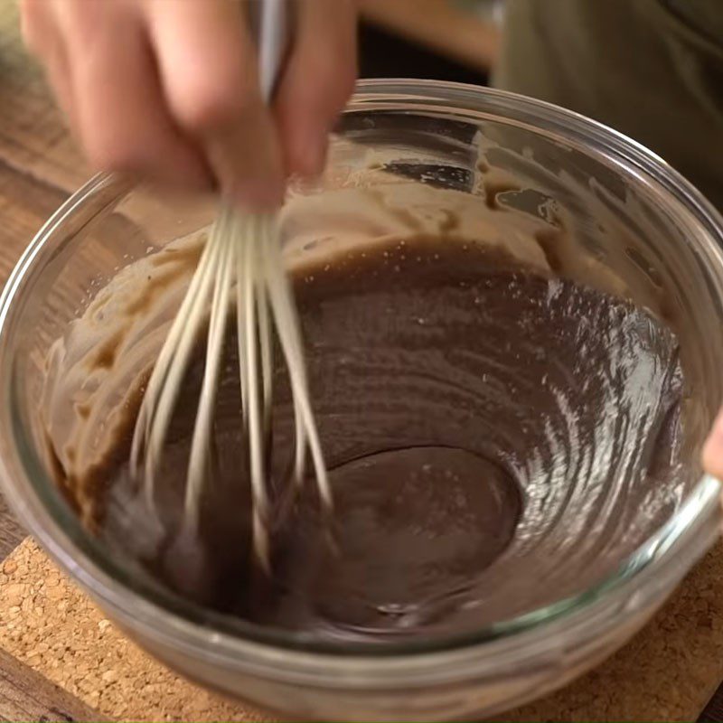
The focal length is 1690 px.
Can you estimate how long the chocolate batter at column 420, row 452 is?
7.5 inches
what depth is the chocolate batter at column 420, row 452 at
21.5 inches
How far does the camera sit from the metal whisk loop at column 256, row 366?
20.9 inches
